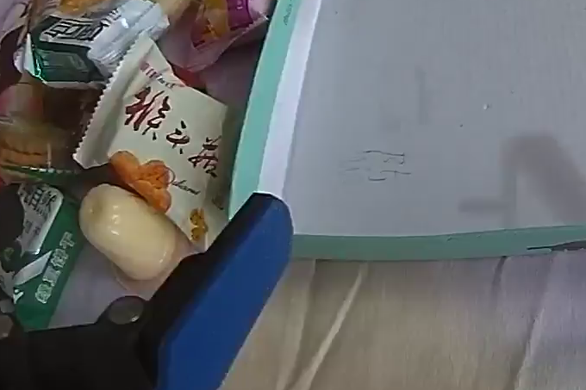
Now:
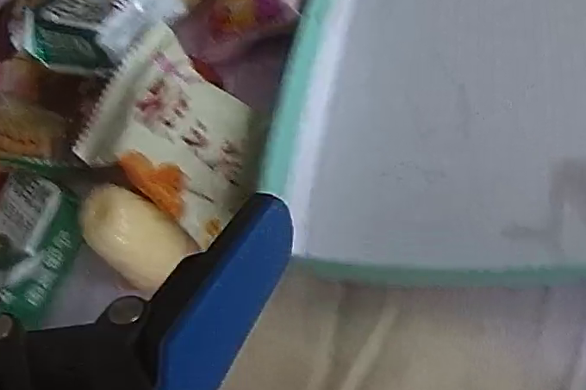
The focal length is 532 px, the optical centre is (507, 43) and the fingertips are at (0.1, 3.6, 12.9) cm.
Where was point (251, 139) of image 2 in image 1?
[227, 134]
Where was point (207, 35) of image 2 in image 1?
[190, 46]
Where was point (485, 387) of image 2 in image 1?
[445, 354]
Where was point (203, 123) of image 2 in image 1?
[185, 123]
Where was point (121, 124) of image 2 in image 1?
[112, 129]
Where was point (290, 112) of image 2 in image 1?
[263, 107]
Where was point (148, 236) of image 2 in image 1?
[139, 229]
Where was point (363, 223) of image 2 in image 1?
[330, 204]
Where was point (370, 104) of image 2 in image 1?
[337, 96]
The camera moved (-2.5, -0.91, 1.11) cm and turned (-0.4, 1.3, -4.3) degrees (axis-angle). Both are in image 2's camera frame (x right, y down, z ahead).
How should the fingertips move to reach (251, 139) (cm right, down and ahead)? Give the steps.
In image 1: (227, 134)
Lens distortion: too large to triangulate
Depth: about 18.7 cm
Right of the camera: about -9.9 cm
Down from the camera: about 3.7 cm
Offset = (right, down, depth) - fingertips = (-9.9, 3.7, 18.7) - (0.1, 3.6, 12.9) = (-10.0, 0.1, 5.8) cm
Between the fingers? no
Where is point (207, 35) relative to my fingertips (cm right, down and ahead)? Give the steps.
In image 1: (190, 46)
Lens distortion: too large to triangulate
Depth: about 22.3 cm
Right of the camera: about -14.2 cm
Down from the camera: about -0.4 cm
Offset = (right, down, depth) - fingertips = (-14.2, -0.4, 22.3) - (0.1, 3.6, 12.9) = (-14.3, -4.0, 9.4) cm
Between the fingers? no
